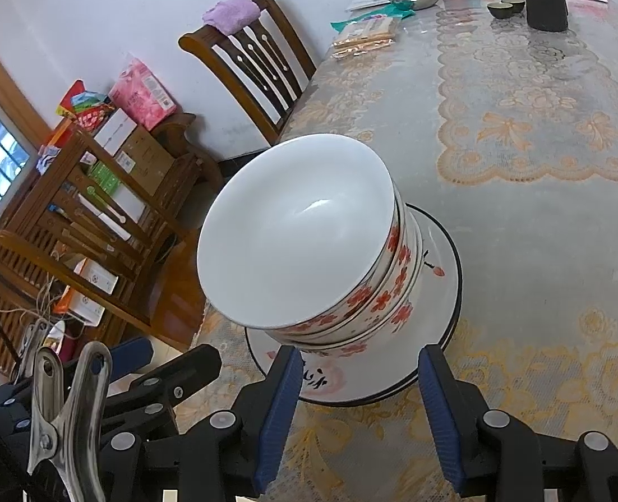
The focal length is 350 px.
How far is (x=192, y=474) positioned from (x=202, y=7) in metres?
1.579

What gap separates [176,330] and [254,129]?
1139mm

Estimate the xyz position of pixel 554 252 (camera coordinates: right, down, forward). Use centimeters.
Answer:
(21.1, -0.1, 24.4)

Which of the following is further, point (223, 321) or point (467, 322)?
point (223, 321)

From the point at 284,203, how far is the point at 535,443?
188 millimetres

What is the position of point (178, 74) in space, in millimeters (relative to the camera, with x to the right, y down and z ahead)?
(-676, -860, 1460)

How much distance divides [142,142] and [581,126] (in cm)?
181.1

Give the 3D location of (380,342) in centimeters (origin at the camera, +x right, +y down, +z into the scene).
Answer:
(4.3, 5.6, 20.2)

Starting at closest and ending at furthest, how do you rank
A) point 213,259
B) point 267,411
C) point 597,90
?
point 267,411, point 213,259, point 597,90

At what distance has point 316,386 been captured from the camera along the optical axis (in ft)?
0.700

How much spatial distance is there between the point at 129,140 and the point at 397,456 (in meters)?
1.795

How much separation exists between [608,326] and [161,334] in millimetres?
1016

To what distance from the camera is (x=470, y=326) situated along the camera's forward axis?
0.246 meters

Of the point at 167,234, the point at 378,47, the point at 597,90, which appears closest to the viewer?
the point at 597,90

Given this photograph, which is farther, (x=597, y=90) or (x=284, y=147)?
(x=597, y=90)

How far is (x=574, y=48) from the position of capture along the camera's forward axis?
0.400 meters

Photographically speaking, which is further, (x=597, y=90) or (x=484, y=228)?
(x=597, y=90)

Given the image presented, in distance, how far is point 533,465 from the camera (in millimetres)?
51

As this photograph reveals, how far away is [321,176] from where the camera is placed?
207 millimetres

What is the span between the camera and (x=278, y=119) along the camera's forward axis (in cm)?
111.9

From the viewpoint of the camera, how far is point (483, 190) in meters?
0.315

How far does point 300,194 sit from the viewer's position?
0.699 feet

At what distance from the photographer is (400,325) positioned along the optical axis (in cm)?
21.0
